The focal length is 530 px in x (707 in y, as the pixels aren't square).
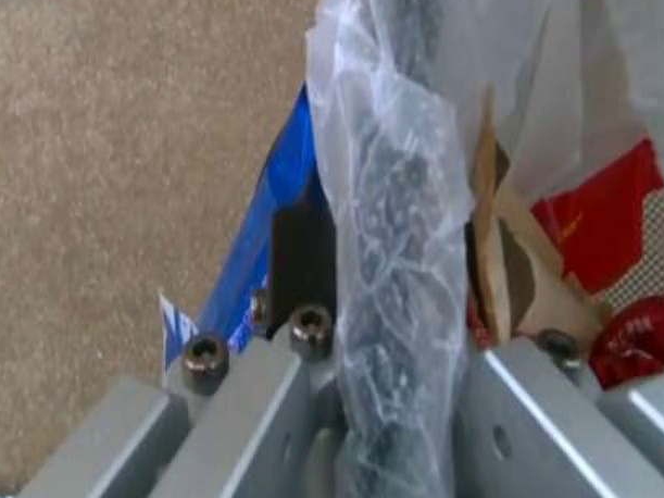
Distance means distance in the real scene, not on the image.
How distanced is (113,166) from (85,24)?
0.111m

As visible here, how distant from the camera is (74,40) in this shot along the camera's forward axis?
0.449 meters

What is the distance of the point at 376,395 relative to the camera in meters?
0.097

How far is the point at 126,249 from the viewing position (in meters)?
0.416

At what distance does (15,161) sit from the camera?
41.2 cm

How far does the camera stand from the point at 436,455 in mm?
95

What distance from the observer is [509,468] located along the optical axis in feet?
0.298

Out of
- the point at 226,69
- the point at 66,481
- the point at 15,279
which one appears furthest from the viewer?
the point at 226,69

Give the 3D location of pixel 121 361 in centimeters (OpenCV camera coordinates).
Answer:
(-15.9, 6.3, 39.4)

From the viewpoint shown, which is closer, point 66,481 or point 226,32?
point 66,481

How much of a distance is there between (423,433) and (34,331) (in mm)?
377

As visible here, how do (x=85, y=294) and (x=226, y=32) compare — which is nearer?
(x=85, y=294)

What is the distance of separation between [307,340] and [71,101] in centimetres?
41.4

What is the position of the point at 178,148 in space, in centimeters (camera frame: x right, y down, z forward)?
(-13.3, -6.6, 44.7)

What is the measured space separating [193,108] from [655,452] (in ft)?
1.409

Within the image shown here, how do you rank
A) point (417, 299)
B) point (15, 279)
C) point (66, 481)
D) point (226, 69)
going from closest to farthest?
point (66, 481) < point (417, 299) < point (15, 279) < point (226, 69)

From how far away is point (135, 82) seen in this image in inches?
17.83

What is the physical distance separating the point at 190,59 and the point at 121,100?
0.069 metres

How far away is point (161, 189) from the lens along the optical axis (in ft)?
1.428

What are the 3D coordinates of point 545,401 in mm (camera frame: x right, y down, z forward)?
(32, 17, 84)

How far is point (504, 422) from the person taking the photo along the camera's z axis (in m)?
0.090

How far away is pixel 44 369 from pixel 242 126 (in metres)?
0.217

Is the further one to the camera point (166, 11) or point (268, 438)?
point (166, 11)
